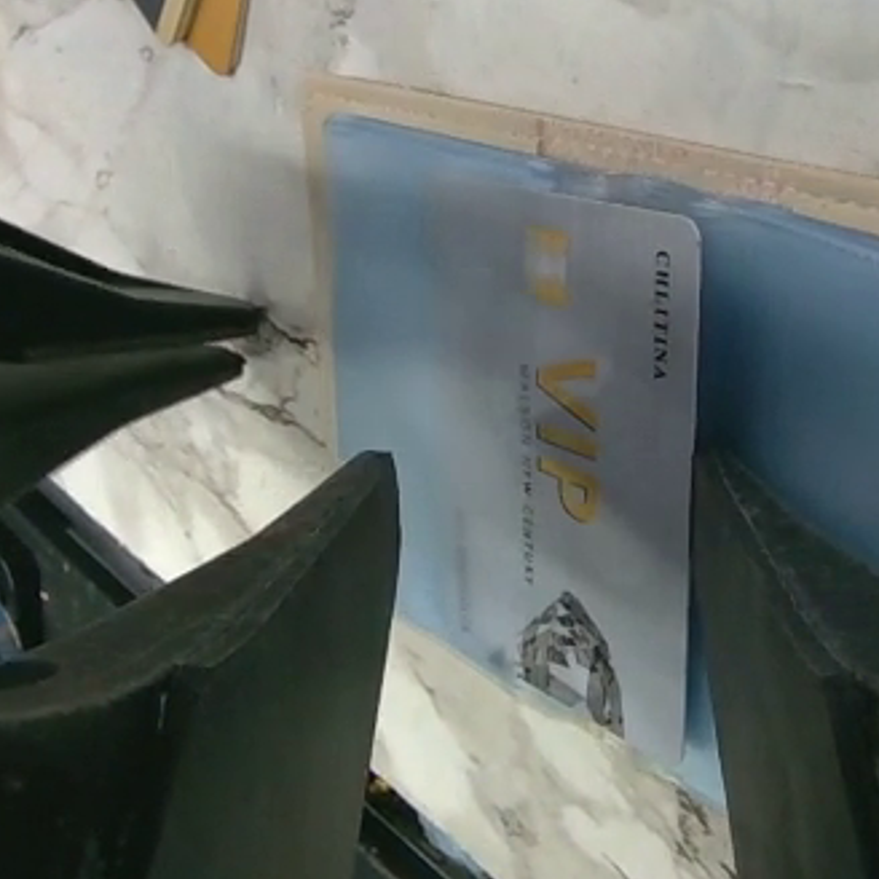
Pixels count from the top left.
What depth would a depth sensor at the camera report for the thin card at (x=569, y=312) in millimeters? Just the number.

146

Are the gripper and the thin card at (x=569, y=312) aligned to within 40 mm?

Yep

